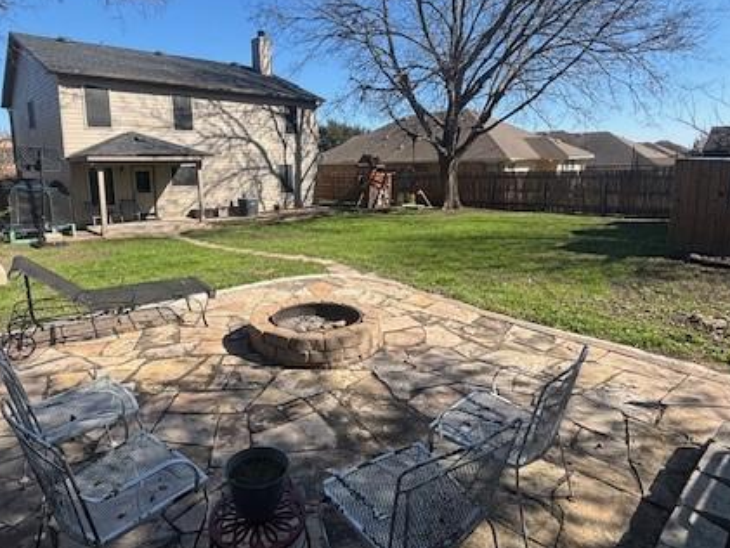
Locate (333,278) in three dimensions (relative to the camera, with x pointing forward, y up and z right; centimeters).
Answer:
(801, -4, -53)

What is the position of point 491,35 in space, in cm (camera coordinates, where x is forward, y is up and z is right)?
(1671, 830, 434)

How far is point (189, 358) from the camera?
485cm

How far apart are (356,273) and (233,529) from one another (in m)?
6.83

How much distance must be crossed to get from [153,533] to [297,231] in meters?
12.4

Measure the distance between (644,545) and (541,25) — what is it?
663 inches

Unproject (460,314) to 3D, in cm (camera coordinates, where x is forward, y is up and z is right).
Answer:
(630, -48, 116)

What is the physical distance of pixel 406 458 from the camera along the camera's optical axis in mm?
2878

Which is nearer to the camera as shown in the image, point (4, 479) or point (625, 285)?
point (4, 479)

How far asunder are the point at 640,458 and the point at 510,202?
19493mm

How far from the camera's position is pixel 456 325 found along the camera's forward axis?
5.92 metres

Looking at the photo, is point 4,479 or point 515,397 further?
point 515,397

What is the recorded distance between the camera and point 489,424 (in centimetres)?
315

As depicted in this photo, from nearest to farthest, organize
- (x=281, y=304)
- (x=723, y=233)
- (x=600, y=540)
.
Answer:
(x=600, y=540), (x=281, y=304), (x=723, y=233)

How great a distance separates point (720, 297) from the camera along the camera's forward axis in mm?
7335

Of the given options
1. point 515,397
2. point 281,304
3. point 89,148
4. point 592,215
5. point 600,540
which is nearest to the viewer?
point 600,540

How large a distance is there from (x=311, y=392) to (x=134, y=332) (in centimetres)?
261

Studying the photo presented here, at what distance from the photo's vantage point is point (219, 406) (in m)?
3.97

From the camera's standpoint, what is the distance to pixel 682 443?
3654 millimetres

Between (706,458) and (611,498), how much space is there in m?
0.68

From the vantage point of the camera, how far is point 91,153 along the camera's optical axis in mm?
14992

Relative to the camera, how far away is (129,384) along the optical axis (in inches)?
169

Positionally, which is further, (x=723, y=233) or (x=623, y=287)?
(x=723, y=233)
